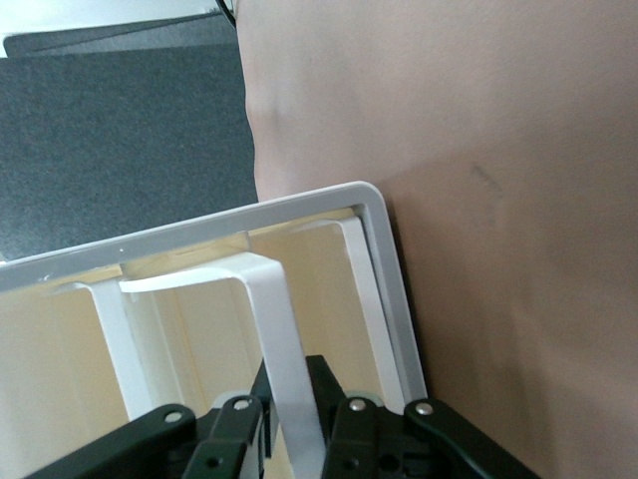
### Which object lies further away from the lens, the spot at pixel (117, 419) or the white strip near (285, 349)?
spot at pixel (117, 419)

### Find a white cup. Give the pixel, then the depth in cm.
not found

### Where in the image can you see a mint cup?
not in frame

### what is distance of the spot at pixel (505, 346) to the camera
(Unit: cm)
16.4

